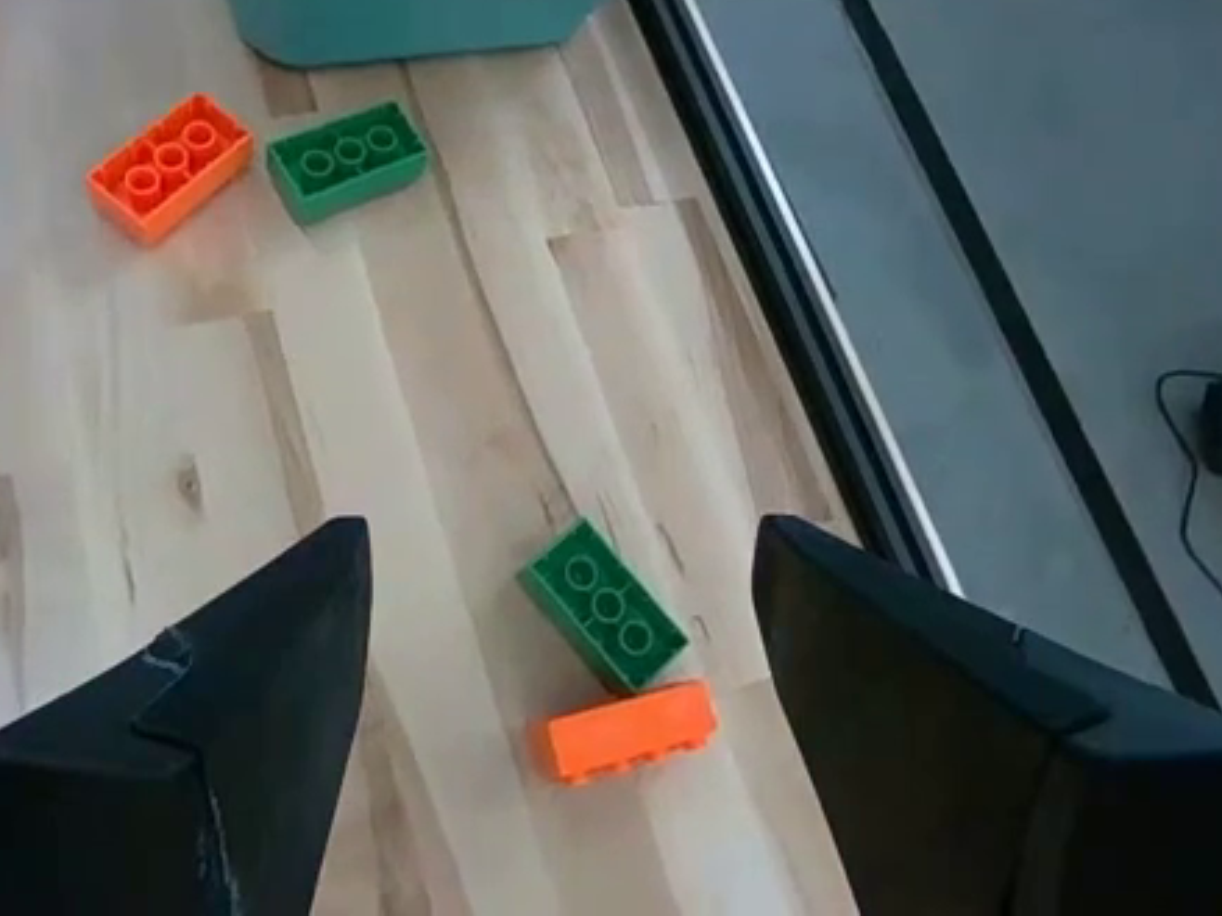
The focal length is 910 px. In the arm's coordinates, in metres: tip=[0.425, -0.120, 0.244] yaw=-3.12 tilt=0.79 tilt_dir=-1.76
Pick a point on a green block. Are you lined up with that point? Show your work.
Green block: pixel (588, 591)
Where the gripper would land if it went straight down: (388, 719)
Offset right in the picture ≈ 0.075 m
Offset up in the picture ≈ 0.049 m
Picture right, in the arm's axes = (cos(yaw), sin(yaw)) = (cos(-3.12), sin(-3.12)) = (-1.000, -0.022)
Picture up, in the arm's axes = (-sin(yaw), cos(yaw)) = (0.022, -1.000)
Move = offset right × picture right + offset up × picture up = 0.075 × (-1.000, -0.022) + 0.049 × (0.022, -1.000) = (-0.074, -0.051) m
Goal = tip + move = (0.425, -0.120) + (-0.074, -0.051) = (0.351, -0.171) m
Distance to move = √((-0.074)² + (-0.051)²) = 0.090 m
Lined up (within 0.02 m)? 0.090 ≥ 0.02, so no
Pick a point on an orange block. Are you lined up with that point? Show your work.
Orange block: pixel (160, 176)
Where the gripper would land if it went straight down: (388, 719)
Offset right in the picture ≈ -0.109 m
Offset up in the picture ≈ 0.207 m
Picture right, in the arm's axes = (cos(yaw), sin(yaw)) = (cos(-3.12), sin(-3.12)) = (-1.000, -0.022)
Picture up, in the arm's axes = (-sin(yaw), cos(yaw)) = (0.022, -1.000)
Move = offset right × picture right + offset up × picture up = -0.109 × (-1.000, -0.022) + 0.207 × (0.022, -1.000) = (0.114, -0.205) m
Goal = tip + move = (0.425, -0.120) + (0.114, -0.205) = (0.539, -0.325) m
Distance to move = √(0.114² + (-0.205)²) = 0.235 m
Lined up (within 0.02 m)? 0.235 ≥ 0.02, so no
